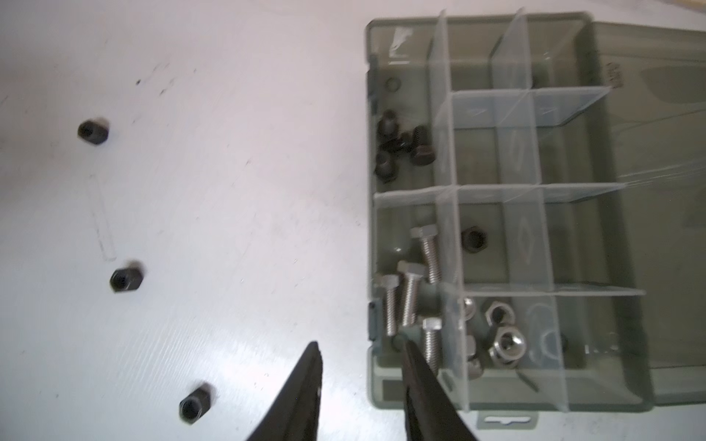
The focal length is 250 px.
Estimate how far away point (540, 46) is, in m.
0.244
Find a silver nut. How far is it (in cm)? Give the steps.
Position in the image: (498, 313)
Edge pixels: (484, 314), (514, 311)
Apparent span = √((514 - 484)² + (314 - 311)²) = 30 px
Actual span ≈ 2.8 cm
Distance = focal length · actual span / apparent span = 250 · 2.8 / 30 = 23.3 cm
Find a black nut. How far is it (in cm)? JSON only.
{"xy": [126, 279], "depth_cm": 23.8}
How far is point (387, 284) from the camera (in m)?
0.209
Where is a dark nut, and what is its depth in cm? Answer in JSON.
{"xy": [195, 405], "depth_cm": 21.9}
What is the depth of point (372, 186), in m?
0.198
